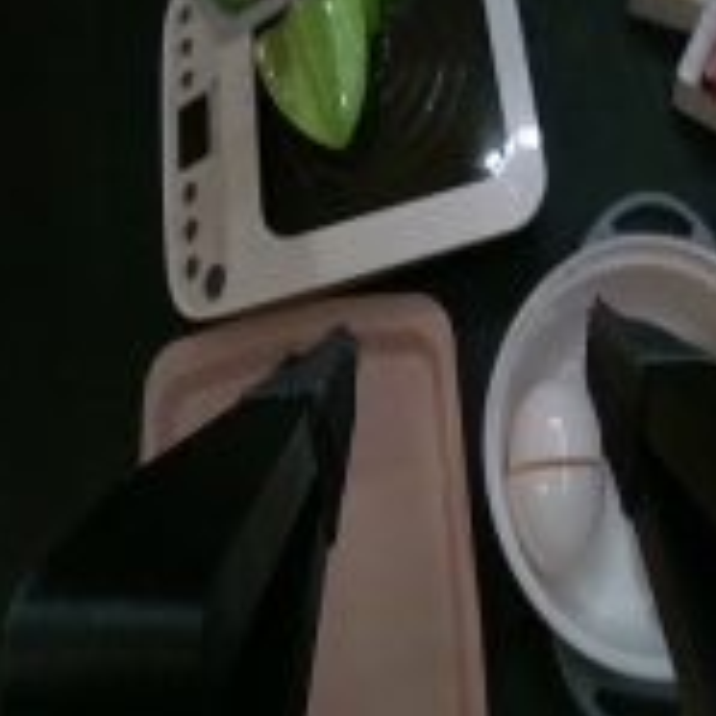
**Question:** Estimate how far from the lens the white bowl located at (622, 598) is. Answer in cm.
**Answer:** around 29.3 cm

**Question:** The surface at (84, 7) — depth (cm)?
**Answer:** around 45.5 cm

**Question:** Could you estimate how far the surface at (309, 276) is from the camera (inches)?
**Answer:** around 13.1 in

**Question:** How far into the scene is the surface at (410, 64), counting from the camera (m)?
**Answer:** around 0.341 m

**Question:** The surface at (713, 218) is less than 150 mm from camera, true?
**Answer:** no

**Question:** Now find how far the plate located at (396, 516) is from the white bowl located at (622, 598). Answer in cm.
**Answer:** around 9.7 cm

